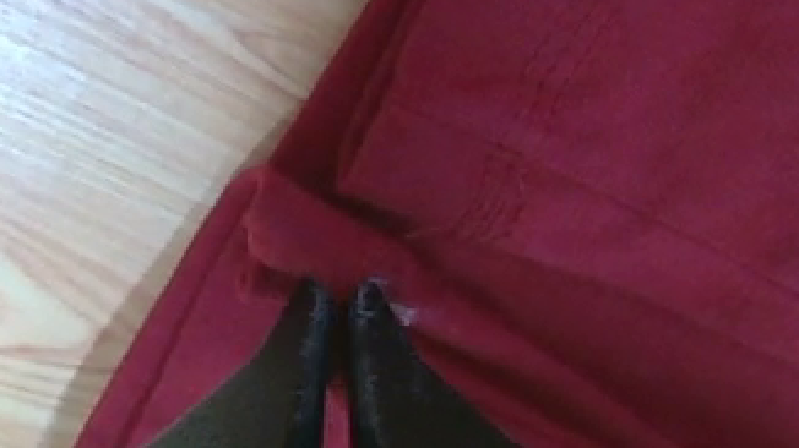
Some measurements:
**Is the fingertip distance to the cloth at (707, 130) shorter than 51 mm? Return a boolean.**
False

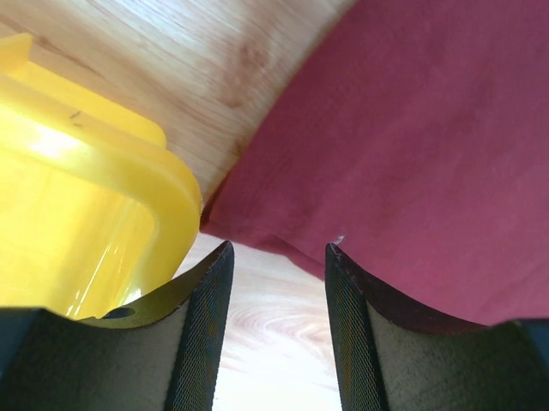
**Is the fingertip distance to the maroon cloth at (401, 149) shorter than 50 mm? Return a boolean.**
False

